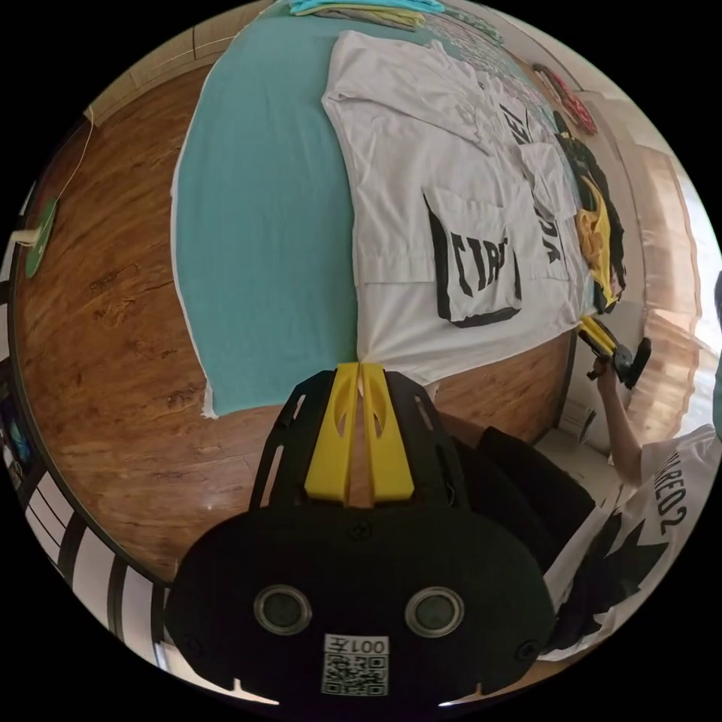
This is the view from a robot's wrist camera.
Query: depth from camera for the spot at (355, 326)
Result: 20.4 cm
Query: Can you see whether the spot at (406, 477) or the spot at (236, 485) is farther from the camera?
Result: The spot at (236, 485)
Query: How far away does the spot at (190, 431) sit from the point where this was shot?
Result: 68.9 cm
Query: Find the distance between the spot at (368, 263) and the camera.
Result: 18.4 cm
Query: Less than 200 cm between the lens and the spot at (472, 374)?
Result: Yes
Query: In this picture, how far from the camera is the spot at (495, 277)?
Result: 23.9 cm
Query: dist the spot at (368, 263) to the spot at (472, 374)?
Result: 119.8 cm
